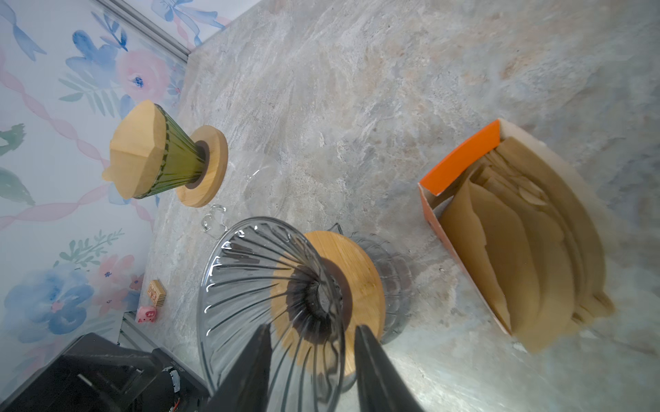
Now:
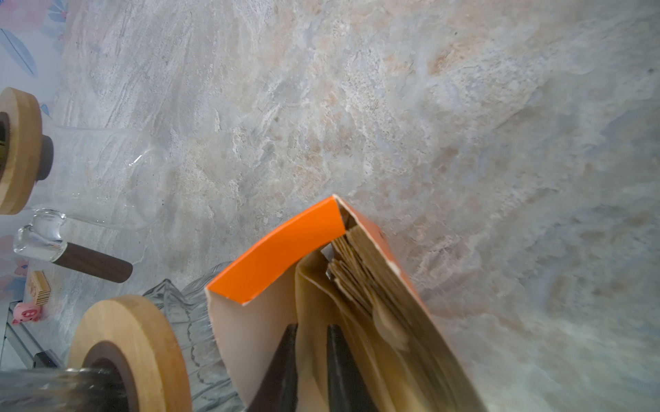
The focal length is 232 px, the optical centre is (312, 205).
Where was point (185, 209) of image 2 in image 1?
[298, 207]
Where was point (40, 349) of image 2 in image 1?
[155, 346]
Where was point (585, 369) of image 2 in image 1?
out of view
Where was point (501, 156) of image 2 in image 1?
[572, 122]
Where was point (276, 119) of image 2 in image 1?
[374, 130]
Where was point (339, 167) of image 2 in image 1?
[434, 153]
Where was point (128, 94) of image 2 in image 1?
[239, 133]
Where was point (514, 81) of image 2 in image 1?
[572, 72]
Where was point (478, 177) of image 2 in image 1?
[555, 140]
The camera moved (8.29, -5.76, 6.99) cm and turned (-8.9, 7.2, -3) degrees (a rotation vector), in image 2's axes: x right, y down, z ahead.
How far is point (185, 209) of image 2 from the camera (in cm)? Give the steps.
In image 1: (298, 207)
Lens distortion: small
Corrected for the turn = (298, 207) rotated by (8.9, -7.2, 3) degrees = (269, 169)
Parallax in x = 269 - 185 = 84 px
Pixels from centre = 269 - 312 = -43 px
Depth = (focal length * move right - pixels from centre * move ahead) / parallax = (232 * 8.29 - (-43) * 6.99) / 84 = (1923.28 - (-300.57)) / 84 = 2223.85 / 84 = 26.5 cm
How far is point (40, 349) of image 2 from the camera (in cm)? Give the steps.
In image 1: (155, 346)
Lens distortion: small, but non-square pixels can throw off triangulation
Estimated depth ≈ 42.6 cm
